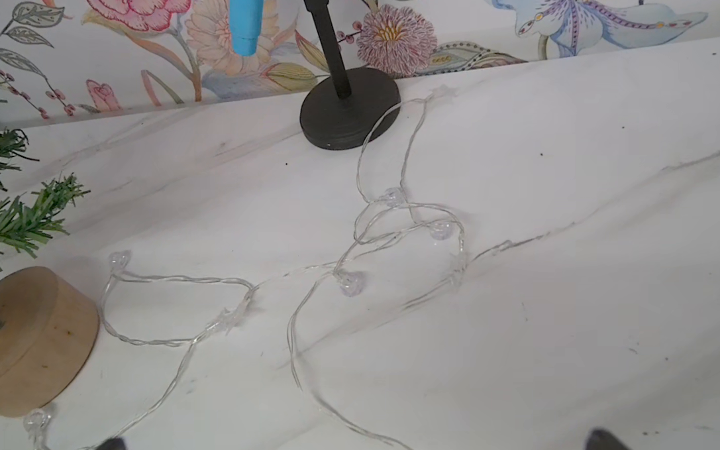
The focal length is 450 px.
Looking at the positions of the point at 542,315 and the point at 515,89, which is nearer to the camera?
the point at 542,315

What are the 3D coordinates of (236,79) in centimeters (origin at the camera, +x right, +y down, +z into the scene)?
(-16.2, -17.8, 57.3)

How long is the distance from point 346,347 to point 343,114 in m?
0.233

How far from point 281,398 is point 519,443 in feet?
0.523

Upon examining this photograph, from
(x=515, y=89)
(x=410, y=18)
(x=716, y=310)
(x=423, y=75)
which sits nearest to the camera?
(x=716, y=310)

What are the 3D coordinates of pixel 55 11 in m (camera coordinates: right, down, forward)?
(-0.386, -0.252, 0.548)

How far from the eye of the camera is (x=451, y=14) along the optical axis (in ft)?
1.507

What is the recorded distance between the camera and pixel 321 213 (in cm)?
41.0

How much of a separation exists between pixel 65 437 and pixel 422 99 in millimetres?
423

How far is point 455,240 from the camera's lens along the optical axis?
0.358m

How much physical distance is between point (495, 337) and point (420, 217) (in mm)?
115

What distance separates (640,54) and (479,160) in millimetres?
189

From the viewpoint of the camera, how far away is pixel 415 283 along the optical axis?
1.127 ft

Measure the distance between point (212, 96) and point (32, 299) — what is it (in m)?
0.334

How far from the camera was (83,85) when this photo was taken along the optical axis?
63.5 centimetres

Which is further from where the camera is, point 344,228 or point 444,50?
point 444,50

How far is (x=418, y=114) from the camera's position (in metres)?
0.455

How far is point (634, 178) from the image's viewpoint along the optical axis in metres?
0.349

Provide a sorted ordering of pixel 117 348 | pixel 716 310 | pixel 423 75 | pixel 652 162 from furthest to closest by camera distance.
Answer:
pixel 423 75, pixel 117 348, pixel 652 162, pixel 716 310

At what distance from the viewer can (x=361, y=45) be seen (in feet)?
1.654

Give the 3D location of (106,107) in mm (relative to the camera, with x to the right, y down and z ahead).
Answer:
(-386, -167, 661)

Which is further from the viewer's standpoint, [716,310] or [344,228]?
[344,228]

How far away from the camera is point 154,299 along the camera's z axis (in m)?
0.401
